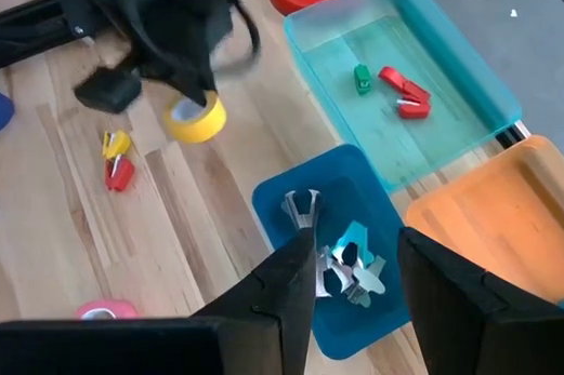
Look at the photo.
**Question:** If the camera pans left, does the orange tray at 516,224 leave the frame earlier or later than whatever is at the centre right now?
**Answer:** earlier

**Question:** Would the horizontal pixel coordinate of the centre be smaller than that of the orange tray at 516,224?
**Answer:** yes

